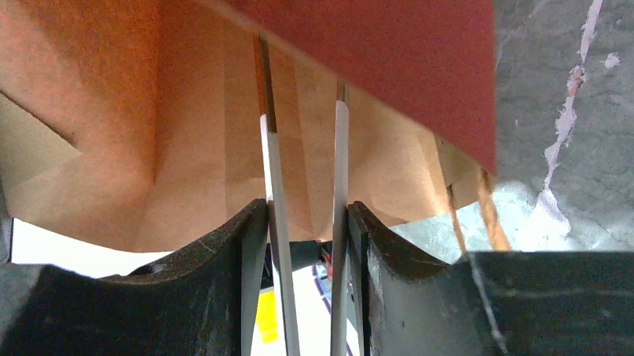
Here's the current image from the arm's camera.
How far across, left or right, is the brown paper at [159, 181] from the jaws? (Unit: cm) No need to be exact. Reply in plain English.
The side-to-side move that centers the gripper on the brown paper at [159, 181] is 9 cm left.

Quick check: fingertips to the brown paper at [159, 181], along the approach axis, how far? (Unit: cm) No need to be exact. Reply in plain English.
The forward offset of the brown paper at [159, 181] from the gripper's fingertips along the approach axis is 4 cm.

